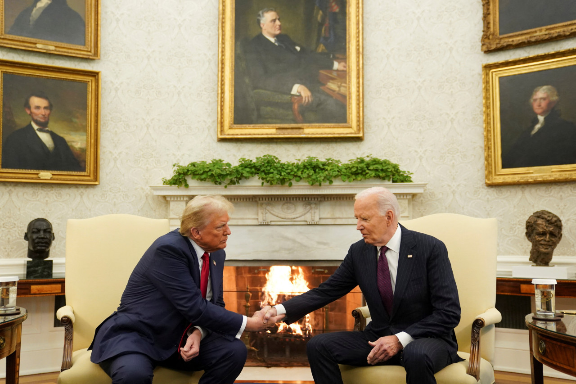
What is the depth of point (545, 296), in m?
2.486
